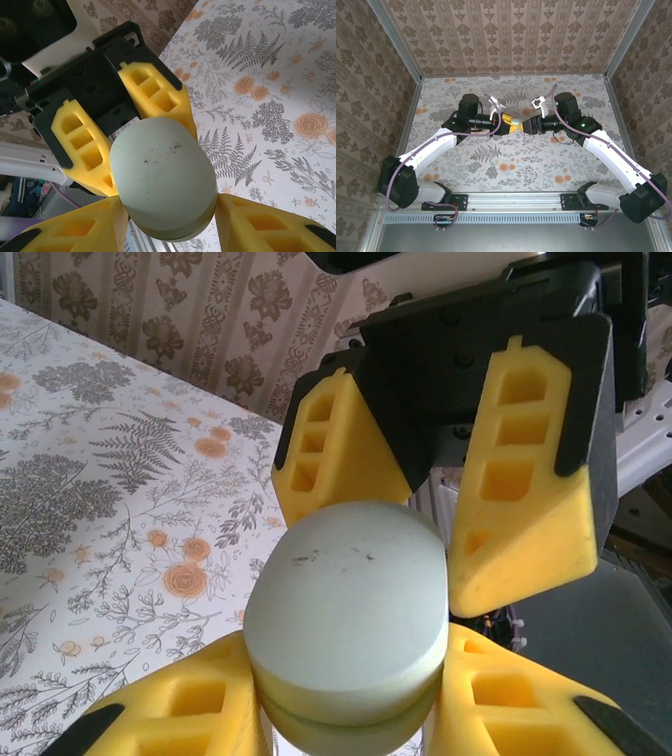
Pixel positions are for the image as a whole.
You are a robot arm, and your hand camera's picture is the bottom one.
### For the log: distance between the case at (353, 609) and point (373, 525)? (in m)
0.024 meters

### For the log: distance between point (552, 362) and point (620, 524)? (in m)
1.330 meters

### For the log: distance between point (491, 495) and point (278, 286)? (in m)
0.611 meters

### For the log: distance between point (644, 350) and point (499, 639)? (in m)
0.479 meters

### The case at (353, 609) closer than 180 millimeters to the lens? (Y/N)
Y

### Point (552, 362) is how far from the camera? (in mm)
92 millimeters

